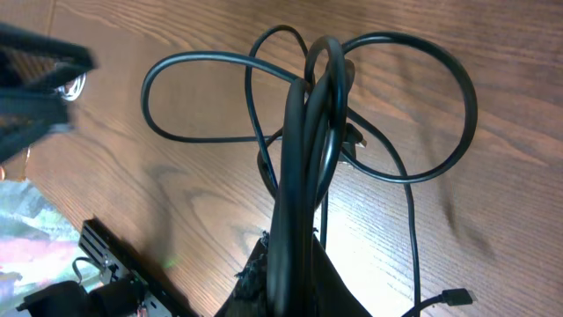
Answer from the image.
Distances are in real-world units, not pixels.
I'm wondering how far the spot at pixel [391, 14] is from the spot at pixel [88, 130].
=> Around 61.7 cm, point to point.
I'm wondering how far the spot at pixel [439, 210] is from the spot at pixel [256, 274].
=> Around 26.7 cm, point to point.
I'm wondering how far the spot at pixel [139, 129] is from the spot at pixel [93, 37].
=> Around 25.5 cm, point to point.
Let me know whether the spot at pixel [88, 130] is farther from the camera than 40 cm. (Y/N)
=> Y
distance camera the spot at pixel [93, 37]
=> It's about 59.6 cm away.
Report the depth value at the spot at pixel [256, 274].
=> I'd estimate 7.3 cm.
